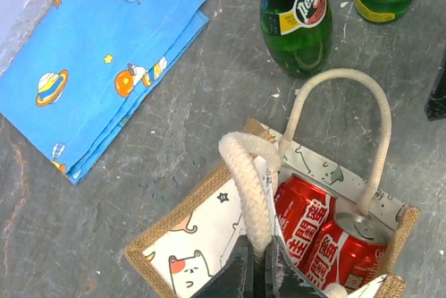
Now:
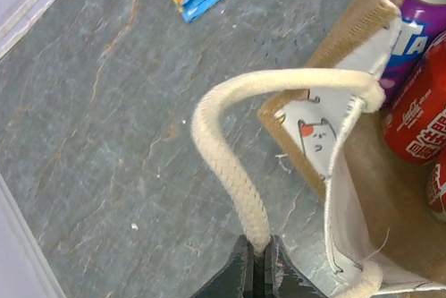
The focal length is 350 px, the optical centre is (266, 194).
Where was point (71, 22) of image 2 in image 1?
out of view
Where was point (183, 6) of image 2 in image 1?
[67, 173]
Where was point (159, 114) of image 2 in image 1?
[74, 272]
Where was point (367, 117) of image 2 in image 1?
hidden
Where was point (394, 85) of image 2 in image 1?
hidden
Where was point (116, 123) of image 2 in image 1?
[36, 290]
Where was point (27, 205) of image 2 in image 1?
out of view
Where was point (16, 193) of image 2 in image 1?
out of view
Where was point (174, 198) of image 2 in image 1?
out of view
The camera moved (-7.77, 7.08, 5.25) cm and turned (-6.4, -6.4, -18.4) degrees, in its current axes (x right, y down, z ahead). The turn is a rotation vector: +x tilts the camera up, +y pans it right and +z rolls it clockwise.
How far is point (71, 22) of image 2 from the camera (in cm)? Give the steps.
In image 1: out of view, so can't triangulate
Estimated depth ≈ 46.5 cm
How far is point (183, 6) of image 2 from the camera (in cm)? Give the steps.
In image 1: (67, 173)
Lens distortion: small
Corrected for the turn = (67, 173) rotated by (6.4, 6.4, 18.4) degrees = (134, 82)
Disparity in y = 82 - 6 = 76 px
Pixels from centre = 82 - 194 = -112 px
Depth = (focal length · move down - pixels from centre · move ahead) / disparity = (350 · 7.08 - (-112) · 5.25) / 76 = (2478 - (-588)) / 76 = 3066 / 76 = 40.3 cm
